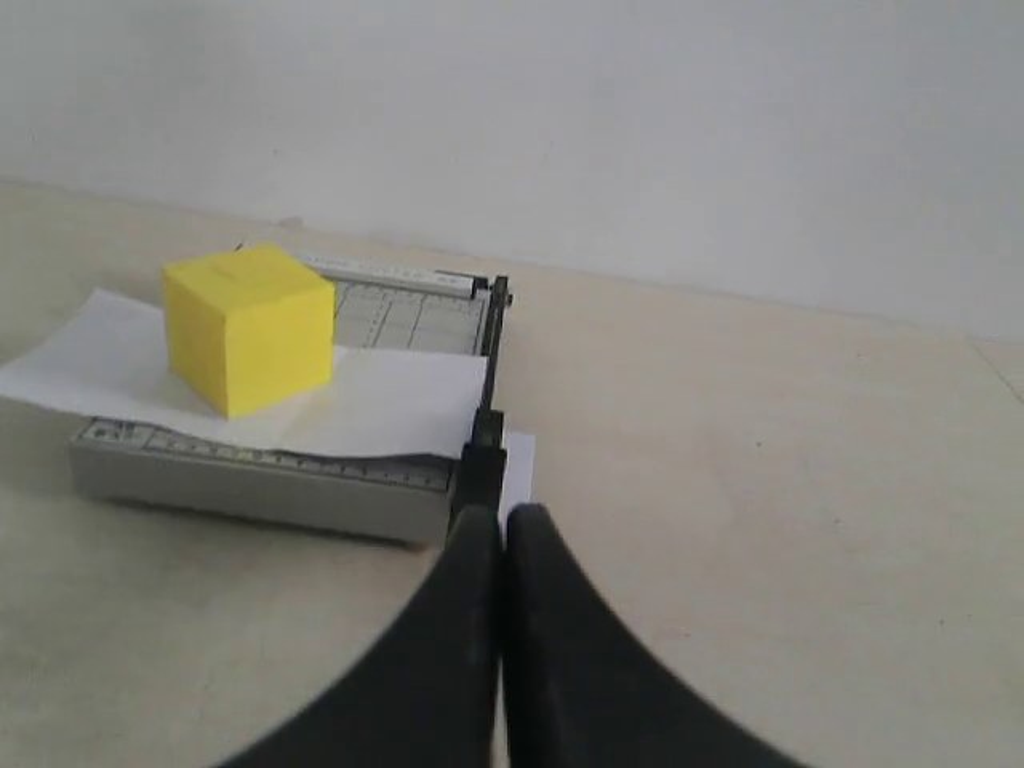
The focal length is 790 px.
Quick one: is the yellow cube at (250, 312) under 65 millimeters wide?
nope

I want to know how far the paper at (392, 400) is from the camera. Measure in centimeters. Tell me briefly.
The paper at (392, 400) appears at a camera distance of 43 centimeters.

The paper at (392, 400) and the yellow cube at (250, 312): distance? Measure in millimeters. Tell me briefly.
The distance separating the paper at (392, 400) and the yellow cube at (250, 312) is roughly 91 millimeters.

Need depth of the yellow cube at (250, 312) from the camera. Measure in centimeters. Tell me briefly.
The z-distance from the camera to the yellow cube at (250, 312) is 38 centimeters.

